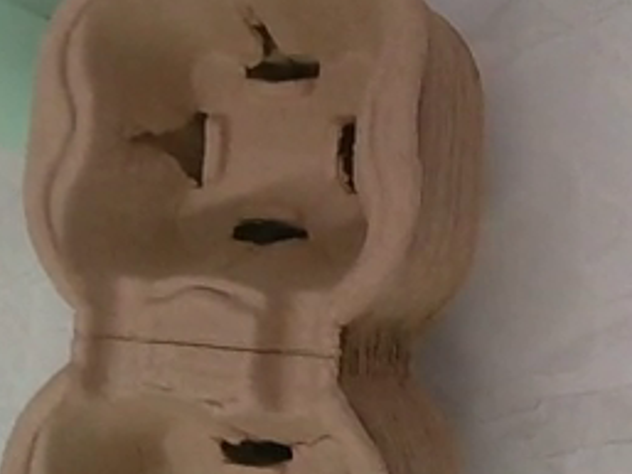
<question>What's the depth of the pulp carrier located at <239, 364> in this frame?</question>
<answer>roughly 9.1 inches</answer>
<question>How far is it from the spot at pixel <178, 94> over to the pulp carrier located at <239, 364>?</question>
<answer>roughly 3.5 inches</answer>
<question>Estimate how far from the lens the spot at pixel <264, 345> is.</question>
<answer>roughly 9.1 inches</answer>
<question>From the camera, how far is the spot at pixel <180, 1>?</question>
<answer>roughly 10.2 inches</answer>
<question>How far from the camera would you say the spot at pixel <102, 67> is?</question>
<answer>roughly 10.2 inches</answer>
<question>Quick one: depth of the spot at pixel <389, 97>?</question>
<answer>roughly 8.9 inches</answer>
<question>Where along the depth axis is the spot at pixel <399, 143>, counting from the camera?</question>
<answer>roughly 8.8 inches</answer>
<question>Range to the spot at pixel <178, 94>?</question>
<answer>roughly 11.1 inches</answer>
